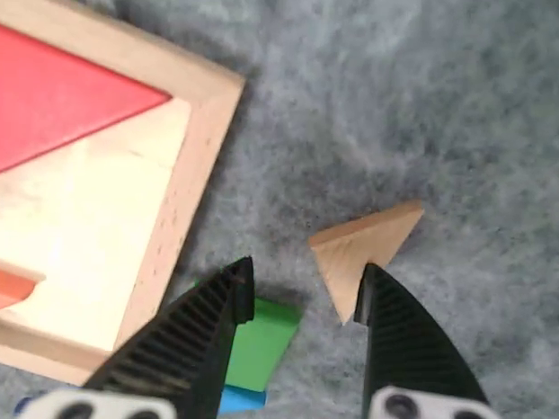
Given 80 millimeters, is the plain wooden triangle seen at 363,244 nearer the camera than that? No
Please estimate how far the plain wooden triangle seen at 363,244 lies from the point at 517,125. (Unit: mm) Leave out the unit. 50
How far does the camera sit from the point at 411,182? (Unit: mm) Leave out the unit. 113
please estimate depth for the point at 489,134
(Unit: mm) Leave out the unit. 106
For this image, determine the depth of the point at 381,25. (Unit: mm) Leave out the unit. 94
